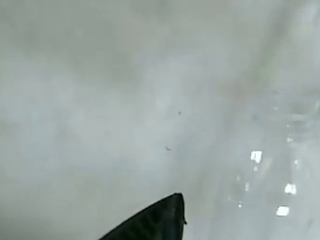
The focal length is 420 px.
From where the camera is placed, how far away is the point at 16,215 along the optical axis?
0.18 meters

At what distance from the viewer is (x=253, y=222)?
167 millimetres

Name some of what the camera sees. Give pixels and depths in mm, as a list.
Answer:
- loose bottle (259, 237): 170 mm

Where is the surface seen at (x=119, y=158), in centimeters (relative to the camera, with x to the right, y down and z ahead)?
(-1.6, 1.5, 16.5)

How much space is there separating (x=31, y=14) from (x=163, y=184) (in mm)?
76

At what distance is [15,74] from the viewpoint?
15.8 centimetres

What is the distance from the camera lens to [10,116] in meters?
0.17

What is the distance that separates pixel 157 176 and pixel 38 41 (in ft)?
0.21

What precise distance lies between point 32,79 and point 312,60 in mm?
98

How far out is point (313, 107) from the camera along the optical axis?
14.4cm

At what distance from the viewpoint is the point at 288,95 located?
5.68 inches

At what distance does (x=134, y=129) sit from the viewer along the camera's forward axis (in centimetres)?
16.0

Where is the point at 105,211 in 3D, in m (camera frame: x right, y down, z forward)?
(-0.022, 0.038, 0.177)

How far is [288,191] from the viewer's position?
0.522 feet

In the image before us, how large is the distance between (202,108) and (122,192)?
49 millimetres
